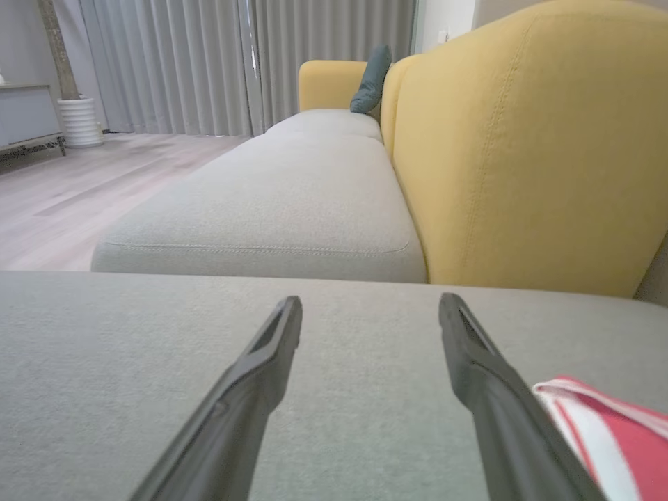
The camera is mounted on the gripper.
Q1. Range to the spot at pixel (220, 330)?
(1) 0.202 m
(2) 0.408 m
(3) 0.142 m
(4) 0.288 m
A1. 4

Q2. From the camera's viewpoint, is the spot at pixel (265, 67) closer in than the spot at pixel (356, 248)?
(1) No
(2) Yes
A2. 1

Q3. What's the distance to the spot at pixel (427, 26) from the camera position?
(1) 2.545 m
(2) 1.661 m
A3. 1

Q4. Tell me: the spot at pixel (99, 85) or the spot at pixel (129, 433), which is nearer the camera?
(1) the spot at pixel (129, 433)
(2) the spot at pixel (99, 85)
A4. 1

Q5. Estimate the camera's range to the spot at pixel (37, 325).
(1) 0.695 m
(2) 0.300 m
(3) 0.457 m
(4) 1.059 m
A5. 2

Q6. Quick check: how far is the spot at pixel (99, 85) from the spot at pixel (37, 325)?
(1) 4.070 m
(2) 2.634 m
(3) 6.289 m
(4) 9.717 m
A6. 1

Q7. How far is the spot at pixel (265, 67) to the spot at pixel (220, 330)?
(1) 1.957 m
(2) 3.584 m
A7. 2

